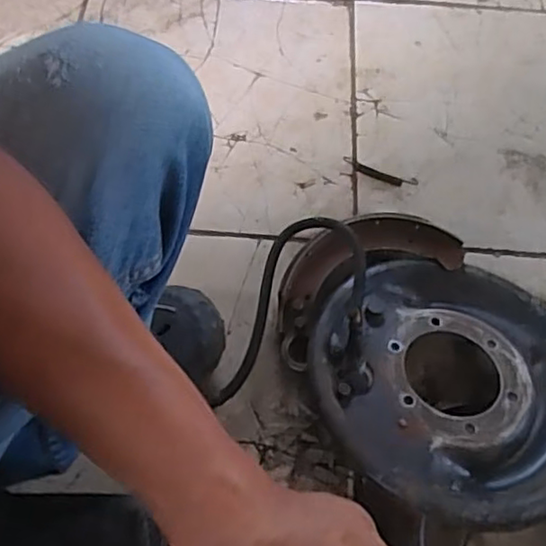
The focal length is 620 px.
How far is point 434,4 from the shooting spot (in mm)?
882

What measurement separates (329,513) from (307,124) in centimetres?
59.8

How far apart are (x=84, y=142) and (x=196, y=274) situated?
1.408 ft

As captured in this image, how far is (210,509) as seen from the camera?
0.281 metres

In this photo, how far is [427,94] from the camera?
2.667 feet

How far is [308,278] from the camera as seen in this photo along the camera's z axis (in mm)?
708

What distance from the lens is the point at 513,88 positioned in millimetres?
826

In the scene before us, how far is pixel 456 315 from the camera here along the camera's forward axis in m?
0.680

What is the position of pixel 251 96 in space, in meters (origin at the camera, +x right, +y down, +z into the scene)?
(-0.030, -0.245, 0.824)

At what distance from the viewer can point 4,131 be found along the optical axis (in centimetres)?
30.3

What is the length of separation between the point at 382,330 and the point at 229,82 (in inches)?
15.74

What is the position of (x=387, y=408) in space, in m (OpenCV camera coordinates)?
(0.105, 0.120, 0.613)

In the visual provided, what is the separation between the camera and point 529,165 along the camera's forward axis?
78.7cm

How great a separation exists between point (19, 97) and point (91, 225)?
0.244 ft

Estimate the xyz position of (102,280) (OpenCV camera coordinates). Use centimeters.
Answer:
(-7.9, 0.2, 29.0)

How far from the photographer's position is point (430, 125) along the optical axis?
801 mm

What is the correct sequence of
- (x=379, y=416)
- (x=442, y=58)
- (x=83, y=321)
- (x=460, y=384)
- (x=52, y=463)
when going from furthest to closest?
(x=442, y=58) → (x=460, y=384) → (x=379, y=416) → (x=52, y=463) → (x=83, y=321)

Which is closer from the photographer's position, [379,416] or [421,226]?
[379,416]

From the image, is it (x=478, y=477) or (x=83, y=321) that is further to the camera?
(x=478, y=477)

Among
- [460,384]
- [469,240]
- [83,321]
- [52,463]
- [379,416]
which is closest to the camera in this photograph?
[83,321]

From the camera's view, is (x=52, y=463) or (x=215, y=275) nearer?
(x=52, y=463)

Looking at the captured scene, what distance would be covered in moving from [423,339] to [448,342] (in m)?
0.026

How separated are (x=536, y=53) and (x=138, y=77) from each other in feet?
2.431
